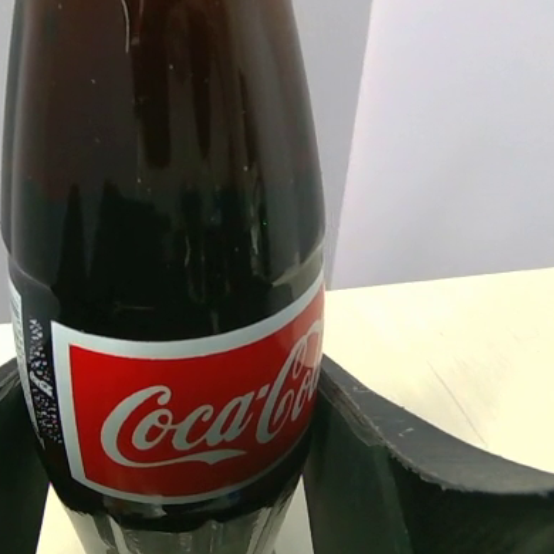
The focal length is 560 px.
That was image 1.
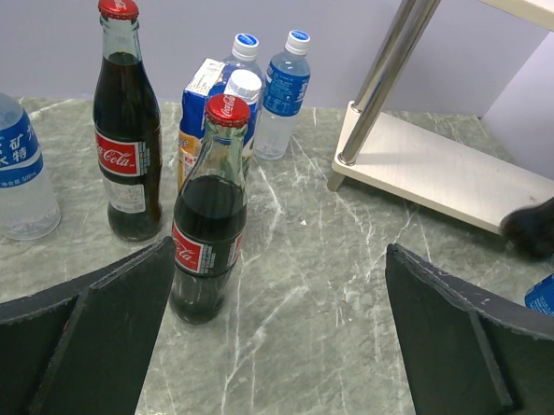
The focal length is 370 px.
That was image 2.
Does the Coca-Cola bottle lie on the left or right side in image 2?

left

